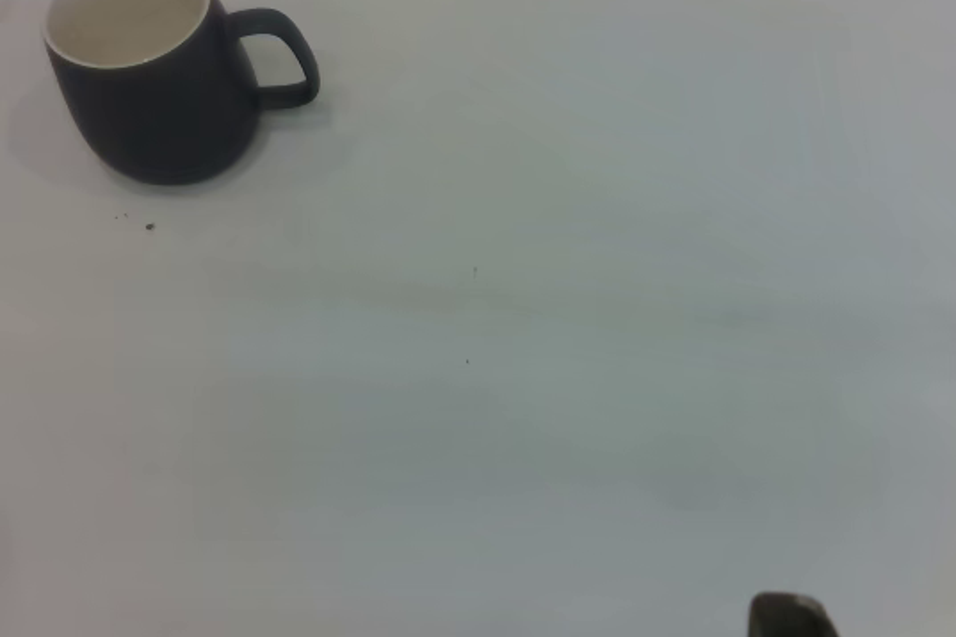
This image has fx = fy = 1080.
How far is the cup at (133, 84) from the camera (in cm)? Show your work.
Actual size ≈ 9.8 cm
Edge pixels: (78, 129), (226, 11)
Size in pixels = √((226 - 78)² + (129 - 11)²) = 189 px
Depth = focal length × actual size / size in pixels = 1080 × 9.8 / 189 = 56.0 cm
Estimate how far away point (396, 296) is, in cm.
53.8
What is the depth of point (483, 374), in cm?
51.7
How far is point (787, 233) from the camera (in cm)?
55.2
